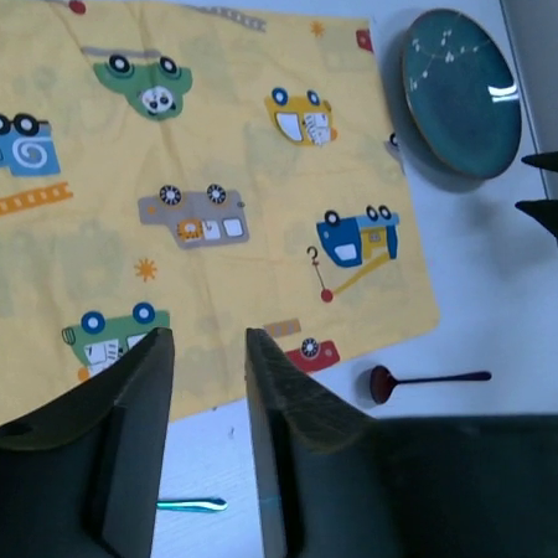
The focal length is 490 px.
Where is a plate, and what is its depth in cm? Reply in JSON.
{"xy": [460, 87], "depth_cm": 60.7}
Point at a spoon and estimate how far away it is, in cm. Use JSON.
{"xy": [383, 381], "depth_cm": 49.5}
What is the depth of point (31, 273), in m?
0.363
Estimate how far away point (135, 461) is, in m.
0.088
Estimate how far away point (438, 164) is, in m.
0.589
